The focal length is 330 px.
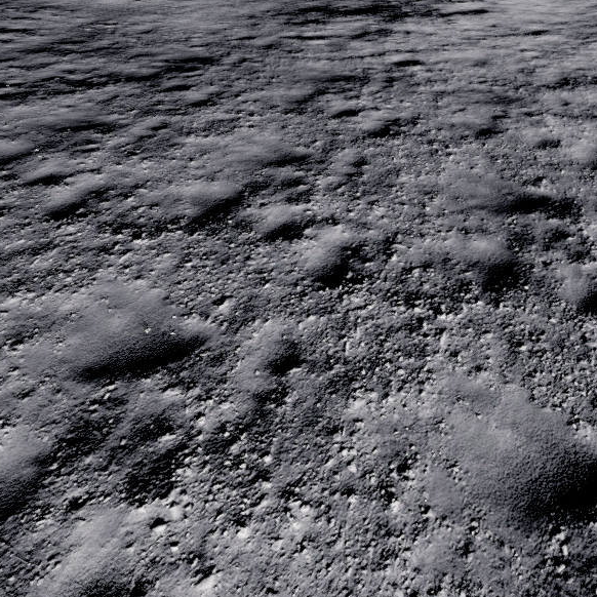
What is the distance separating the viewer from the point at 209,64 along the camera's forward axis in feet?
29.1

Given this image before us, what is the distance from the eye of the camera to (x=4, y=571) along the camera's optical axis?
8.19ft

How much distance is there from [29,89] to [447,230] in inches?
384

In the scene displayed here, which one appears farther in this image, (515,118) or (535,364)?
(515,118)

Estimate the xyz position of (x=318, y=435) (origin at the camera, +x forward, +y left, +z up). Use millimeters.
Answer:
(3049, -192, -1257)

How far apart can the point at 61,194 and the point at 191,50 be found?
7056 millimetres

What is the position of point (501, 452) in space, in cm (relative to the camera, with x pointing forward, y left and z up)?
(295, -184, -139)

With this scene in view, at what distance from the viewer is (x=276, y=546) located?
8.44 feet

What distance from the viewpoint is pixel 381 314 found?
387 cm

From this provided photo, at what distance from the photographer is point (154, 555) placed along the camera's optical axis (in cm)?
254

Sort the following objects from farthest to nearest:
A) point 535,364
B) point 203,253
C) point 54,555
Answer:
point 203,253 → point 535,364 → point 54,555

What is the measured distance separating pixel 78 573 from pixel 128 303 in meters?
2.47

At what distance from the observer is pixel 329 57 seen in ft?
30.3

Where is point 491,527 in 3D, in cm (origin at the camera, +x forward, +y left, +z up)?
(263, -155, -183)

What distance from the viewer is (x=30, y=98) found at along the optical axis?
740cm

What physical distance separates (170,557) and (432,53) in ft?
41.2

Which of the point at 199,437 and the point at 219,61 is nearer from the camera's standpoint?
the point at 199,437

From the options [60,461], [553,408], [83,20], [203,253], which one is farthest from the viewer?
[83,20]

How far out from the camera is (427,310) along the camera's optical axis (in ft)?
12.8

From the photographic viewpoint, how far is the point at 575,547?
100 inches

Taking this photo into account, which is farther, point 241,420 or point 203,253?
point 203,253

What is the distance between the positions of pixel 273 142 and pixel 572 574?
272 inches

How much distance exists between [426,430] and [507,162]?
215 inches
